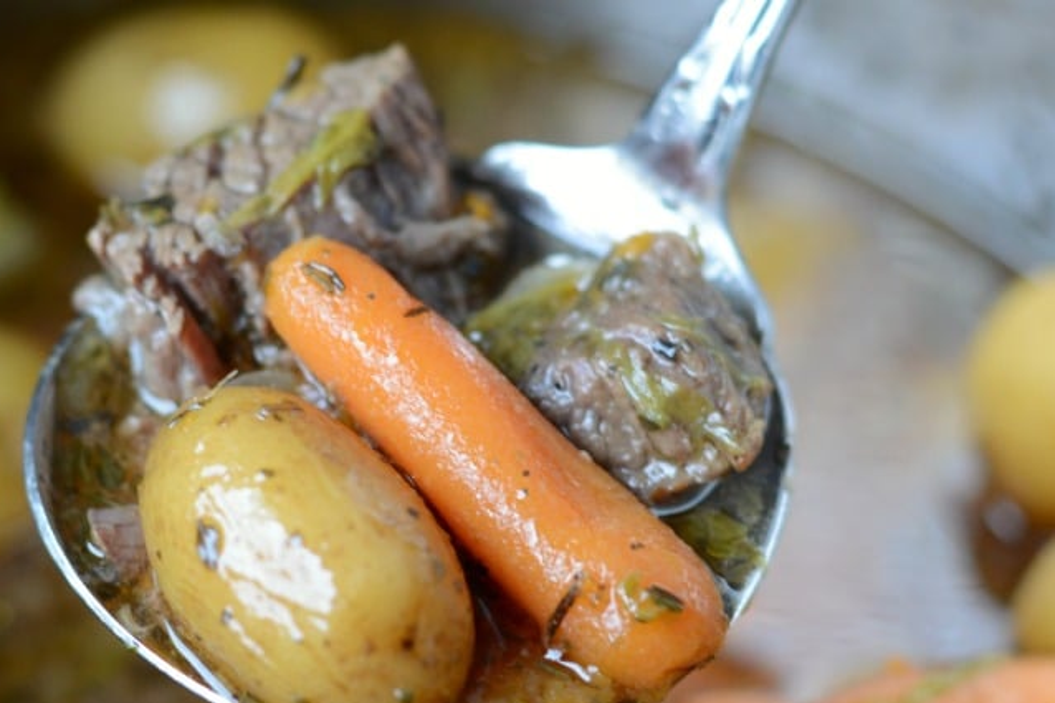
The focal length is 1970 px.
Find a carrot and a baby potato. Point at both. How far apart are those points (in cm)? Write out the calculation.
Carrot: at (500, 472), depth: about 17.6 cm
Baby potato: at (305, 566), depth: about 16.3 cm
Difference across the image: about 1.8 cm
Depth difference = 17.6 - 16.3 = 1.3 cm
Distance = sqrt(difference across the image^2 + depth difference^2) = sqrt(1.8^2 + 1.3^2) = 2.2 cm
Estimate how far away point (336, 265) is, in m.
0.19
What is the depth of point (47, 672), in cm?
25.3
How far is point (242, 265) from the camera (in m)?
0.19
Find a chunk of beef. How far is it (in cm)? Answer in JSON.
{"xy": [276, 202], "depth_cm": 19.6}
